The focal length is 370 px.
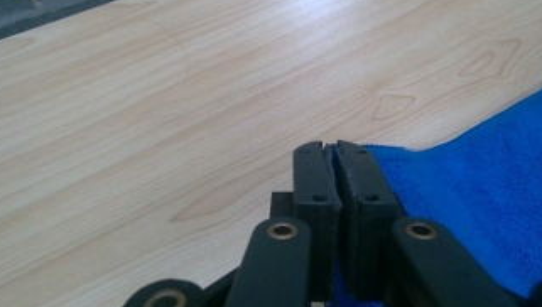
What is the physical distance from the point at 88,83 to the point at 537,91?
281mm

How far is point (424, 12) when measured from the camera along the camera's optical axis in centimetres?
26.2

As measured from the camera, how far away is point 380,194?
8.1 centimetres

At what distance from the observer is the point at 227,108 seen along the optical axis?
22.1 centimetres

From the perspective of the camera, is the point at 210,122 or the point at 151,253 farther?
the point at 210,122

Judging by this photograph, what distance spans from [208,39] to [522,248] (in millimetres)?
222

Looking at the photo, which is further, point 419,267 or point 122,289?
point 122,289

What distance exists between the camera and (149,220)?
187 mm

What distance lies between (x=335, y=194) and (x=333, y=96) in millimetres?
147

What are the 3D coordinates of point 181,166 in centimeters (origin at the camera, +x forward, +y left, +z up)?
(20.2, 4.8, -0.7)

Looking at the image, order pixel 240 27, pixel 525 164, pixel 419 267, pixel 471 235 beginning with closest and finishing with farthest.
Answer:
pixel 419 267, pixel 471 235, pixel 525 164, pixel 240 27

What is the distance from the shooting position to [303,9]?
26.7cm

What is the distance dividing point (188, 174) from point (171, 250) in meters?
0.041

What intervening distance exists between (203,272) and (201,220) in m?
0.026

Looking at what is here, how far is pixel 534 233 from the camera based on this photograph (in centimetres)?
17.2

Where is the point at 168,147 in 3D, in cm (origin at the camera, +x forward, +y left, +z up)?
(20.9, 5.7, 0.3)

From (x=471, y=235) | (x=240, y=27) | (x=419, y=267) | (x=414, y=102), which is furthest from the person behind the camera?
(x=240, y=27)

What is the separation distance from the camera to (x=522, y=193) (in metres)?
0.183

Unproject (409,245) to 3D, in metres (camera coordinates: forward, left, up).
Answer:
(0.066, -0.026, -0.017)

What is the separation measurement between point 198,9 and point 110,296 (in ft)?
0.650

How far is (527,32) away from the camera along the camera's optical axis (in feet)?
0.813

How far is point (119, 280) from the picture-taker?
172 mm

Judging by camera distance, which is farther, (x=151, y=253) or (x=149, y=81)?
(x=149, y=81)
